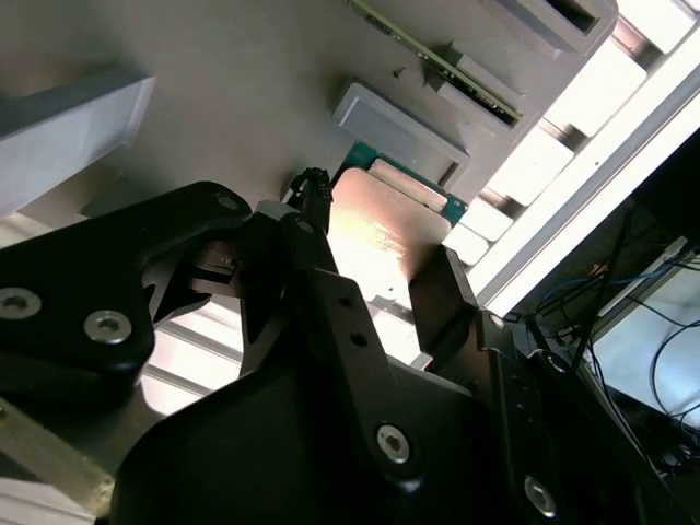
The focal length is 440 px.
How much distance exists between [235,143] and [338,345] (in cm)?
13.5

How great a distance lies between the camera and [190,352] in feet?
0.848

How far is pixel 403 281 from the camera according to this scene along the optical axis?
0.534 feet

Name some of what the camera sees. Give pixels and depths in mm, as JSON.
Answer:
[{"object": "cpu", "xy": [385, 233], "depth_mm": 151}]

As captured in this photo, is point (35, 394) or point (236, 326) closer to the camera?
point (35, 394)

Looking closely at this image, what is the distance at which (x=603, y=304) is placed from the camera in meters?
1.005

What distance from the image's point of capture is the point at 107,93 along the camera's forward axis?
145 mm

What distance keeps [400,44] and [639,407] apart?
163.5 cm

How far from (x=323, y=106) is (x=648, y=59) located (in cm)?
13.3

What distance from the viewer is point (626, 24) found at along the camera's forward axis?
0.167m

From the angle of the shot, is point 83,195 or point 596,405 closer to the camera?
point 596,405

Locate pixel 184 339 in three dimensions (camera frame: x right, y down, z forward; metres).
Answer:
(-0.097, 0.047, 0.254)

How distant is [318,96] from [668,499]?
16.3 centimetres

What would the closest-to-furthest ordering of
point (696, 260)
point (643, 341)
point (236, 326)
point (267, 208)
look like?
point (267, 208), point (236, 326), point (696, 260), point (643, 341)

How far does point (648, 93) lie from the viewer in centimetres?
18.0

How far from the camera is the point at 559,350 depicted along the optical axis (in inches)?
50.27

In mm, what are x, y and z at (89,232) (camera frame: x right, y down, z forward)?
(-49, -5, 82)

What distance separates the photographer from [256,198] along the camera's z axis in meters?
0.199
